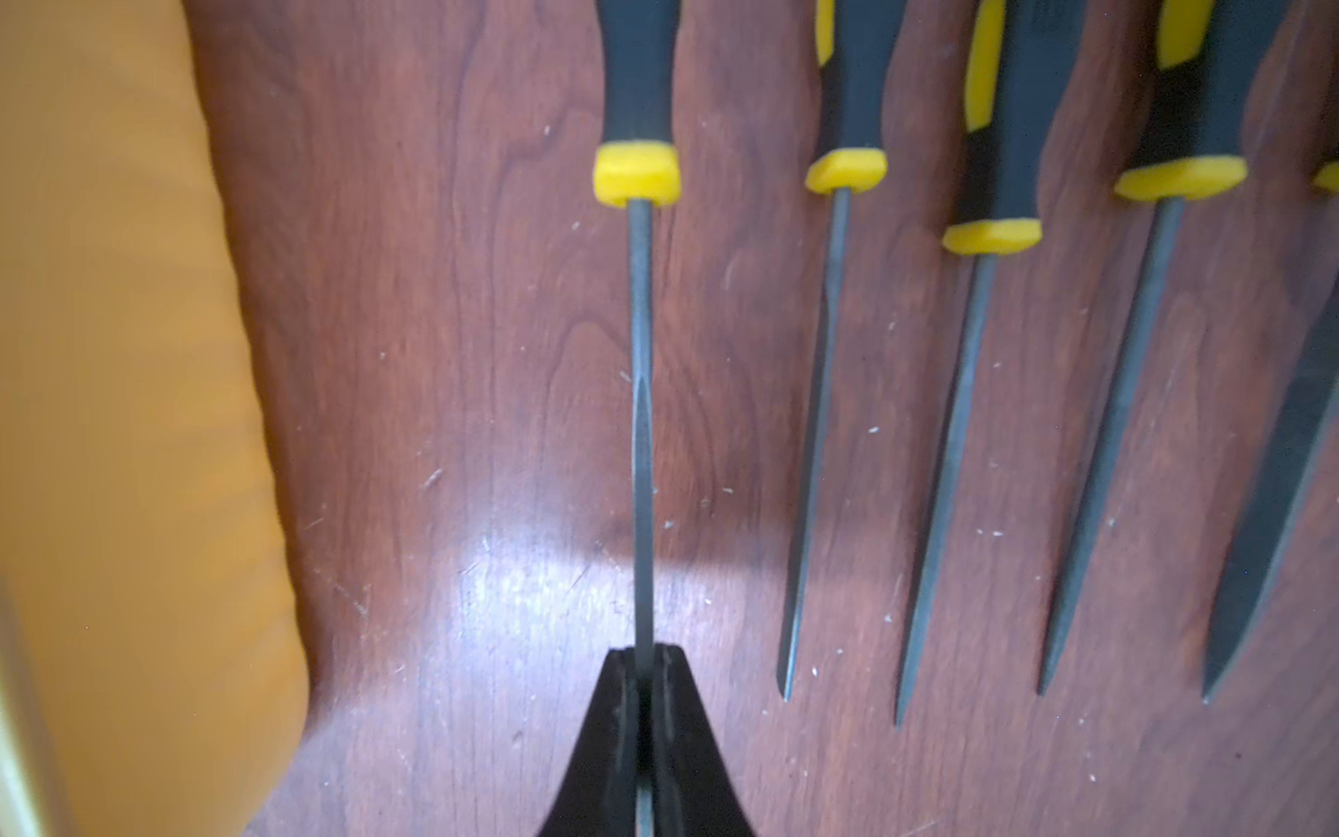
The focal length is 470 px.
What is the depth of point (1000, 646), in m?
0.12
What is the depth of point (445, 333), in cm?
11.4
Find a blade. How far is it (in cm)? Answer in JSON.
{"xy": [825, 344], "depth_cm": 10.5}
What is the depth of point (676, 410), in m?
0.12
